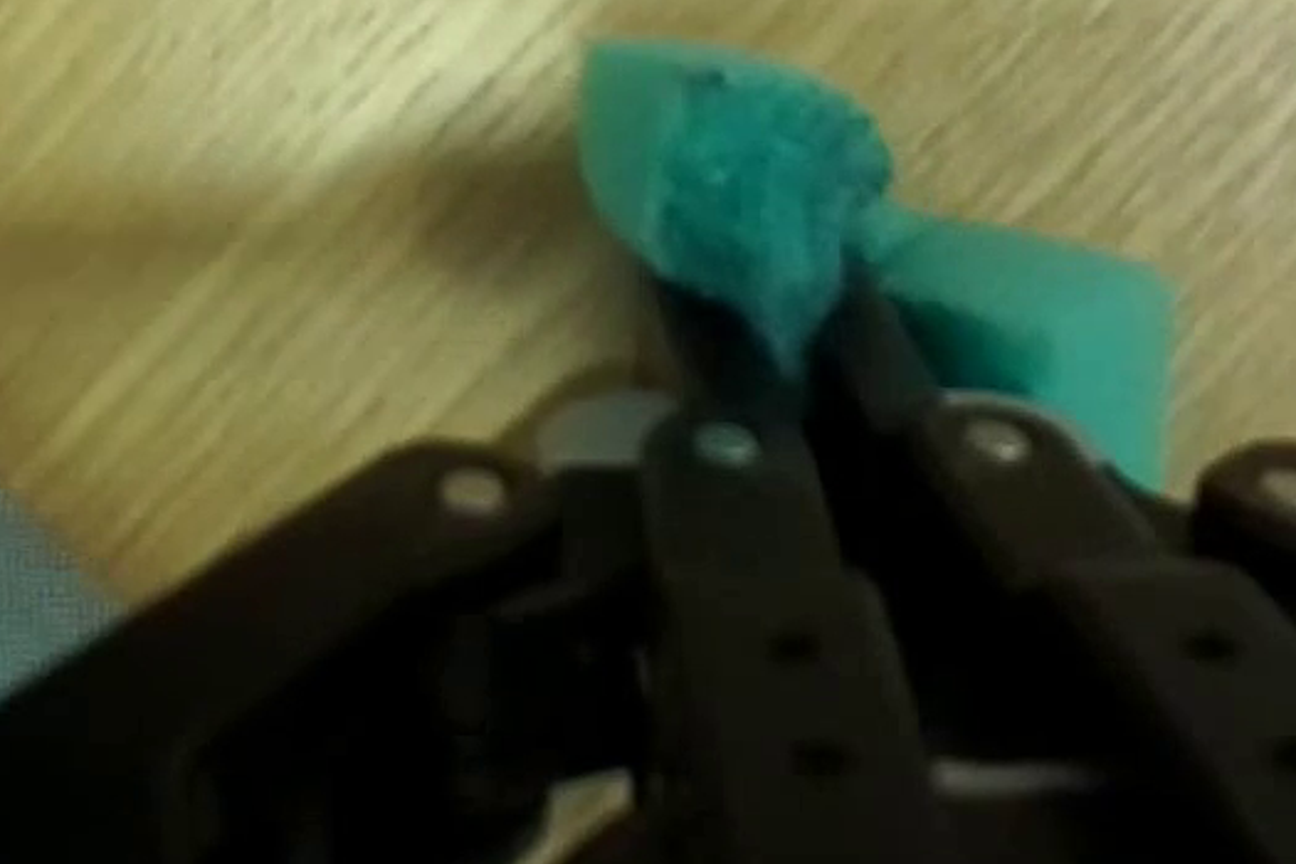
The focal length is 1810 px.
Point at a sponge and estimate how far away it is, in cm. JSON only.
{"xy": [739, 166], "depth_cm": 14.7}
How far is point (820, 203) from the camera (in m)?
0.147
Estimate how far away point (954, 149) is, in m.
0.173
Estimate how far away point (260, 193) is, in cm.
18.1
